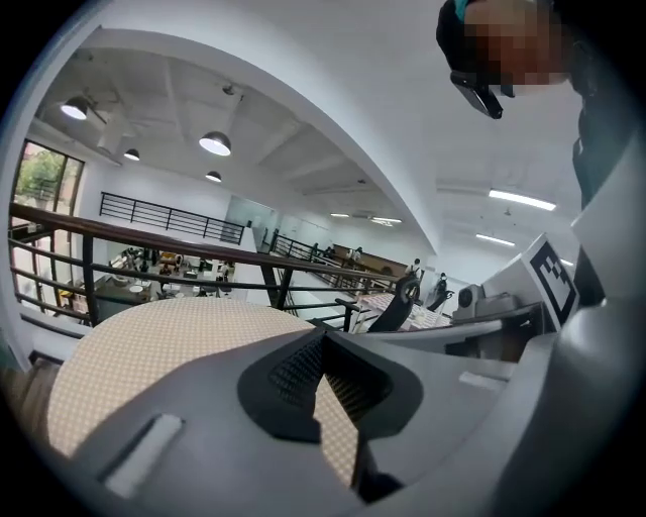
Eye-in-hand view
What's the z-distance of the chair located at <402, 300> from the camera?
0.85 metres
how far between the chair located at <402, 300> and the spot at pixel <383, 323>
0.25 metres
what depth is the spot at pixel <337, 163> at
4.62 metres
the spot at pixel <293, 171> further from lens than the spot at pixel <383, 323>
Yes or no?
yes
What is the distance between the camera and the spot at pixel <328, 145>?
3.87 metres
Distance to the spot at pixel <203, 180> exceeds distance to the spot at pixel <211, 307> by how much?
4.50 metres
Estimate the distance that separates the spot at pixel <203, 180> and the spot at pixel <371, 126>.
6.99 metres
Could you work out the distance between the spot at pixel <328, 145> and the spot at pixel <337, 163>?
0.82 metres
